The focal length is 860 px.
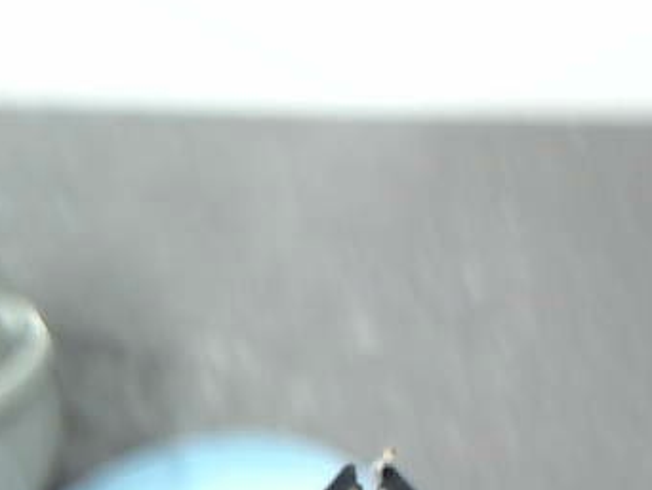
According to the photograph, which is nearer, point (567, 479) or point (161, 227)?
point (567, 479)

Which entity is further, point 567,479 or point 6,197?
point 6,197

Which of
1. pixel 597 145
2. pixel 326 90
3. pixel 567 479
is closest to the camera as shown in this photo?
pixel 567 479

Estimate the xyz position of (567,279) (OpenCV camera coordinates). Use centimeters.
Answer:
(15.8, 2.2, 55.5)

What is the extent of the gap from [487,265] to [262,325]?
15.7 cm

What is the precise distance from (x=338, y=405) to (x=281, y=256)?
168mm

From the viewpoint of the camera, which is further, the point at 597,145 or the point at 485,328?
the point at 597,145

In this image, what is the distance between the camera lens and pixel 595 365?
1.576 feet

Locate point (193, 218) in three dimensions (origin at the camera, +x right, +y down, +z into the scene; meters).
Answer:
(-0.103, -0.020, 0.678)

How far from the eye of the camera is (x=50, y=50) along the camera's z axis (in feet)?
2.910

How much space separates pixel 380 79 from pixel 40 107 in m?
0.344

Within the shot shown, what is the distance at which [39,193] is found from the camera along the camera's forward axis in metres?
0.738

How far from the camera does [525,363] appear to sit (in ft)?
1.606

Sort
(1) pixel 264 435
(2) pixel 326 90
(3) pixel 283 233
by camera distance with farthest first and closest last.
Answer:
(2) pixel 326 90 → (3) pixel 283 233 → (1) pixel 264 435

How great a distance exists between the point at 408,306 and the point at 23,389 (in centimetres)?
27.1

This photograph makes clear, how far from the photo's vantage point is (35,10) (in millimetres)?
866

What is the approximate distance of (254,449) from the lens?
420 millimetres

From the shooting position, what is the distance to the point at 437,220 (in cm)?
63.6

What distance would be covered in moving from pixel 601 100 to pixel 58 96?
1.759ft

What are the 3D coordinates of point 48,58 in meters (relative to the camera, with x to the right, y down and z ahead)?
(-0.275, -0.184, 0.893)

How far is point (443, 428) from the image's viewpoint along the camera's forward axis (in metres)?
0.451

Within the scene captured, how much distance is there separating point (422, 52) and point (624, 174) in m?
0.221

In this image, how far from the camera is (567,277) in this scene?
557 mm
